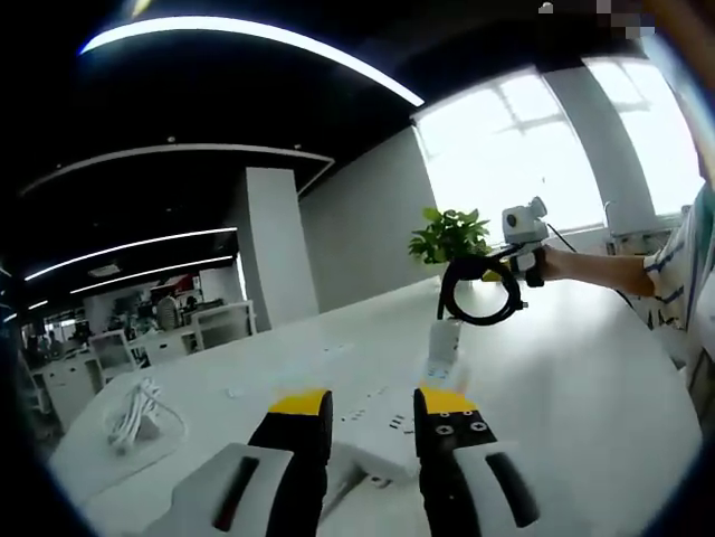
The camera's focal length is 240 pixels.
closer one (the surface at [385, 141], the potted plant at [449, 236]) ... potted plant at [449, 236]
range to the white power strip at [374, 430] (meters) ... 0.19
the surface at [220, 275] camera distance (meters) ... 4.70
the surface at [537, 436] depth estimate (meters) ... 0.11
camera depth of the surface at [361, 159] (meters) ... 2.86
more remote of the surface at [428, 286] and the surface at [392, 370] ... surface at [428, 286]
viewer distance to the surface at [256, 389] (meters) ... 0.32
